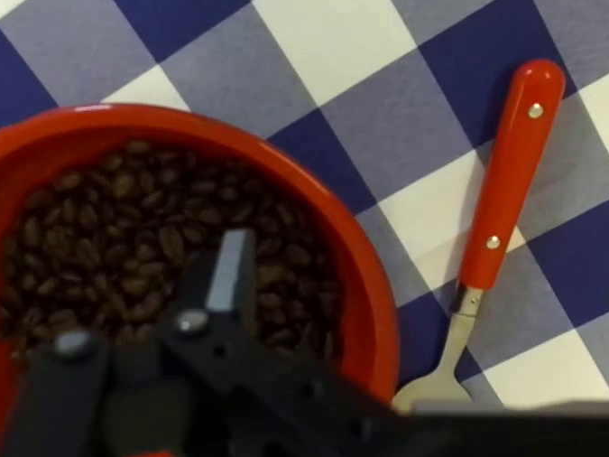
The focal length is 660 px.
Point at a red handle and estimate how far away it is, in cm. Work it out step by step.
Location: (538, 82)
Opposite edges: (471, 286), (546, 60)
Span in the image = √((546 − 471)² + (286 − 60)²) = 238 px
True span ≈ 8.9 cm
Depth = focal length × true span / span in the image = 660 × 8.9 / 238 = 24.7 cm
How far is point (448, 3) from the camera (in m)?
0.23
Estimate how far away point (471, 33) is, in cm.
23.6
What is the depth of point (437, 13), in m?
0.23
